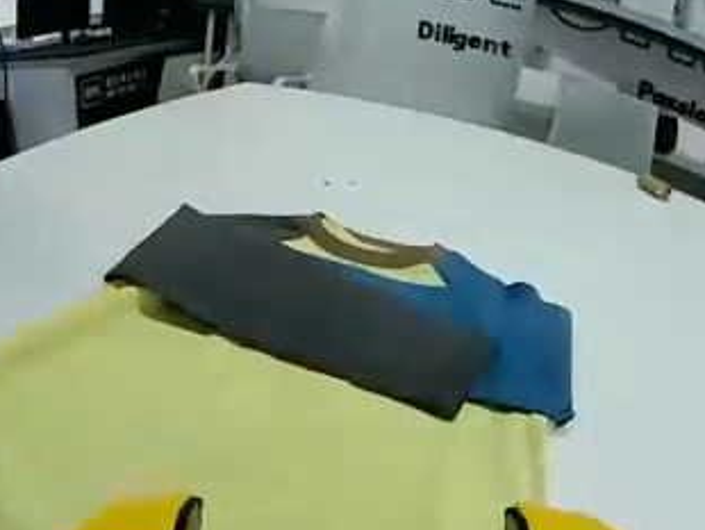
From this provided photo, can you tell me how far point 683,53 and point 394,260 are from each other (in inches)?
104.76

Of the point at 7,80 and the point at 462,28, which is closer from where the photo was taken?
the point at 7,80

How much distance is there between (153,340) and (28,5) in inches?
108.03

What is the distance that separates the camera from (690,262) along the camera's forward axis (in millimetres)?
573

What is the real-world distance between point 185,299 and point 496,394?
223mm

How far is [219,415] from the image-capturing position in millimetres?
257

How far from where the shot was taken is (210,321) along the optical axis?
1.037 ft

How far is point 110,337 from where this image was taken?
0.294 meters

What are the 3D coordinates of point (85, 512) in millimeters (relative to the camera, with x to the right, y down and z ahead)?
(-129, 120, 184)

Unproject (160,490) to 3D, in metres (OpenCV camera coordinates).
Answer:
(-0.095, 0.112, 0.207)

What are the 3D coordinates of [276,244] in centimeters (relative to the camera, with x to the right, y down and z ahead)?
(-6.7, -1.8, 41.9)

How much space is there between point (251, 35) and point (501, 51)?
1.345 m

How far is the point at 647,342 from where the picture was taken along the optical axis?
381 millimetres

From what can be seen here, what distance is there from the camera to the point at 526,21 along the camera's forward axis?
175.3cm

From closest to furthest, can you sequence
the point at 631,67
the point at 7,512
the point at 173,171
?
1. the point at 7,512
2. the point at 173,171
3. the point at 631,67

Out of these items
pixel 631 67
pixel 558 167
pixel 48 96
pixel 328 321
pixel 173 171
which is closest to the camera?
pixel 328 321

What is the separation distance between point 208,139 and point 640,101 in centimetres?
171.3

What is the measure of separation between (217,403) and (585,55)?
2.665m

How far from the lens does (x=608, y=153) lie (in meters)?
1.682

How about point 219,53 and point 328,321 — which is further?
point 219,53

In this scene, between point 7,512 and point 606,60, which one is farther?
point 606,60

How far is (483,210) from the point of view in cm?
58.9

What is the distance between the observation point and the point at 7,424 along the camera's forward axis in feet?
0.707
